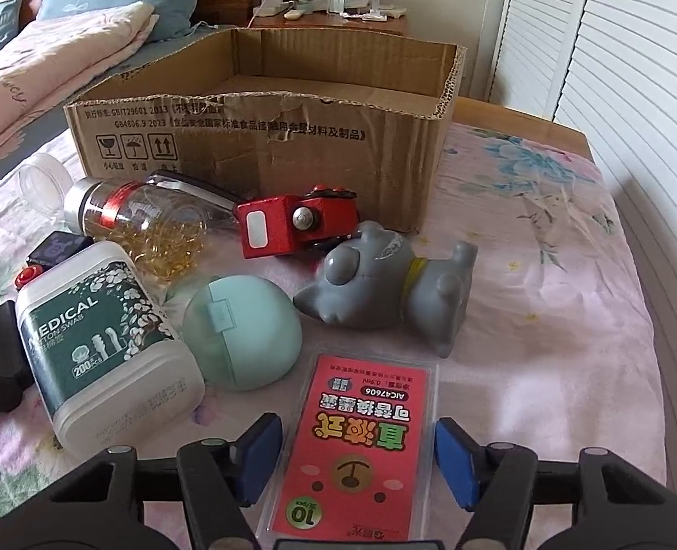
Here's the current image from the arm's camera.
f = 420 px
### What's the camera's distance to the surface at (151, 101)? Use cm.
about 22.5 centimeters

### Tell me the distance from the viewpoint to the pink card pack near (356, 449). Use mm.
about 143 millimeters

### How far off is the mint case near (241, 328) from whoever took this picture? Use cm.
about 17.1 centimeters

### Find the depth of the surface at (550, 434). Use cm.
about 15.3 centimeters

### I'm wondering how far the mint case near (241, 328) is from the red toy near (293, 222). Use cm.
about 5.8 centimeters

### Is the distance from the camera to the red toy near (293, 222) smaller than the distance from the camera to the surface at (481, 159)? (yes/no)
yes

